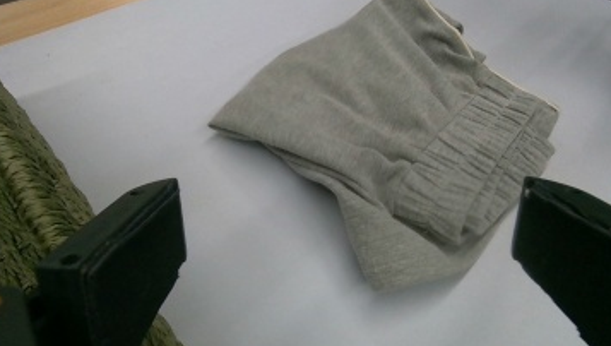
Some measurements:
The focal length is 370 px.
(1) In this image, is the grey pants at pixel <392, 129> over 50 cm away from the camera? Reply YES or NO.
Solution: NO.
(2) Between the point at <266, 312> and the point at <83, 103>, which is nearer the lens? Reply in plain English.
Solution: The point at <266, 312>, it seems.
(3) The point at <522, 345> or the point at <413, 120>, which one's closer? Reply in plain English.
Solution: That would be the point at <522, 345>.
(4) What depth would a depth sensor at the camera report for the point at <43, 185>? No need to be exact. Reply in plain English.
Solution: It's about 11 cm away.
